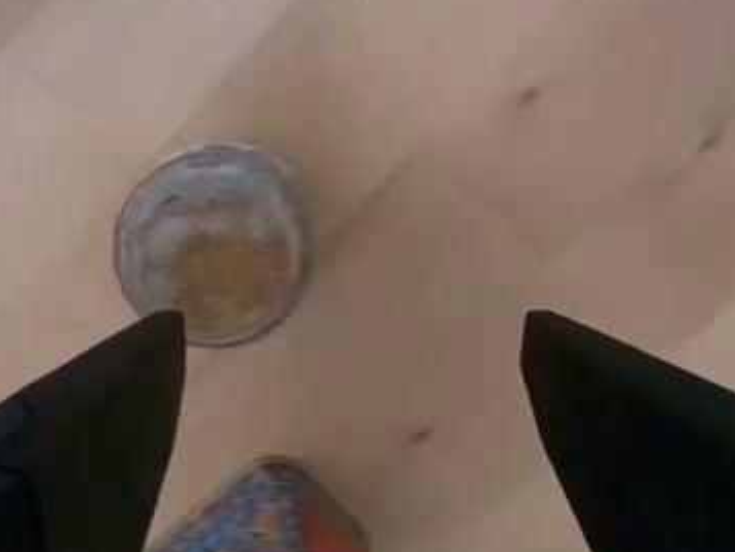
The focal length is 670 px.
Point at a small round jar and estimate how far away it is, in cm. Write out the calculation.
Position in the image: (211, 242)
Edge pixels: (114, 246), (307, 246)
Apparent size = 307 - 114 = 193 px
Actual size ≈ 3.6 cm
Depth = focal length * actual size / apparent size = 670 * 3.6 / 193 = 12.5 cm
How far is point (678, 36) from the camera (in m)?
0.169
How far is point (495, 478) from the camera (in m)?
0.190
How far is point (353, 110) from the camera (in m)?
0.170
